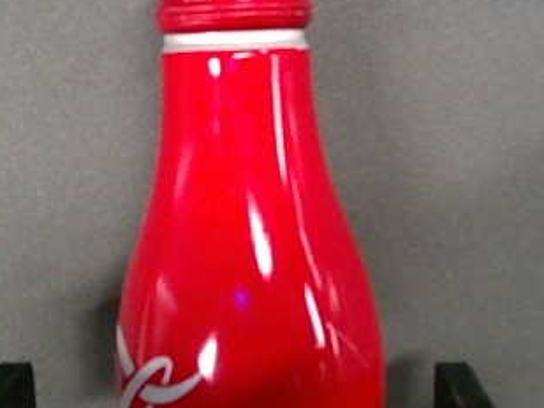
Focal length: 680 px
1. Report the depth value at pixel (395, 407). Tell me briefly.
Along the camera's viewing axis, pixel (395, 407) is 17 cm out.
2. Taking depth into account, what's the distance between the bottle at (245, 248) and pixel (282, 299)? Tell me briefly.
The distance of the bottle at (245, 248) from pixel (282, 299) is about 1 cm.
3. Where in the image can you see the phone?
I can't tell, because I don't see any phone.
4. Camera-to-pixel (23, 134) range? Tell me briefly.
The depth of pixel (23, 134) is 15 cm.
